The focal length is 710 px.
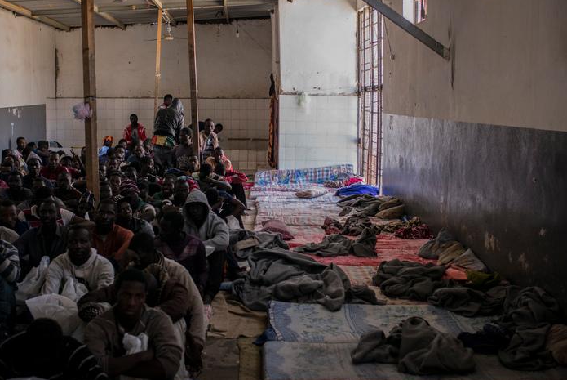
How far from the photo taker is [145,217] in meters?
7.00

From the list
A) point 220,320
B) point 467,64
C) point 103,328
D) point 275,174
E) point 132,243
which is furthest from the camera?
point 275,174

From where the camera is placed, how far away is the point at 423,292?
6.57m

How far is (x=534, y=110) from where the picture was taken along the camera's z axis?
5.97 metres

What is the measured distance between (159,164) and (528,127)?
7.83 meters

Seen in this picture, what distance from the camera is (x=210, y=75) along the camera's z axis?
62.5ft

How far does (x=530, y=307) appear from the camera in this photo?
220 inches

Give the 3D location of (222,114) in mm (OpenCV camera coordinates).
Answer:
(-1655, -2050, 18998)

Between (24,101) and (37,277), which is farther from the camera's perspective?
(24,101)

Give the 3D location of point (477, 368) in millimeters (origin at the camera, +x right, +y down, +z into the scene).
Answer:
(1320, 1214, 4915)

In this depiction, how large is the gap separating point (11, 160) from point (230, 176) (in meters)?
3.51

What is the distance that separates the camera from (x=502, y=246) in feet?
22.4

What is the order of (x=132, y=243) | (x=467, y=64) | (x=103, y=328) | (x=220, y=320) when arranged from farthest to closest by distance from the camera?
(x=467, y=64) > (x=220, y=320) > (x=132, y=243) > (x=103, y=328)

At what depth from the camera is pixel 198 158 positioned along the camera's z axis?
11.6 m

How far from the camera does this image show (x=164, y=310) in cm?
444

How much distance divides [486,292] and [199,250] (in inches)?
103

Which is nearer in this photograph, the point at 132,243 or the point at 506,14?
the point at 132,243

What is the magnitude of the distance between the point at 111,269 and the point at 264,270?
7.64 feet

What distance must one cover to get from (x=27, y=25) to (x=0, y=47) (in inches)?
83.9

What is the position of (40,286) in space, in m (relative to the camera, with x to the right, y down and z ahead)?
(-1.68, 0.67, 4.87)

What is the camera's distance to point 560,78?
545cm

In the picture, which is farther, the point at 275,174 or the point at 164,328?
the point at 275,174

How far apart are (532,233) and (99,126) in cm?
1482
